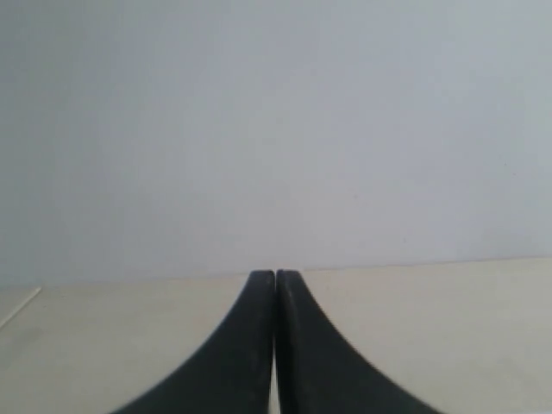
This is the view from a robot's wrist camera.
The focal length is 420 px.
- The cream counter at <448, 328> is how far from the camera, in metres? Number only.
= 0.532
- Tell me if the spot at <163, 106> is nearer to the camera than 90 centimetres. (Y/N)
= Y
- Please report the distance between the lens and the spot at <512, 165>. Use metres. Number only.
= 0.641
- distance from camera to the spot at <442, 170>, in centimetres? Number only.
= 64.4
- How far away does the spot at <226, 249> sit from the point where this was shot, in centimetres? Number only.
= 69.3
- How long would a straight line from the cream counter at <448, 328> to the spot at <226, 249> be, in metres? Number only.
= 0.344
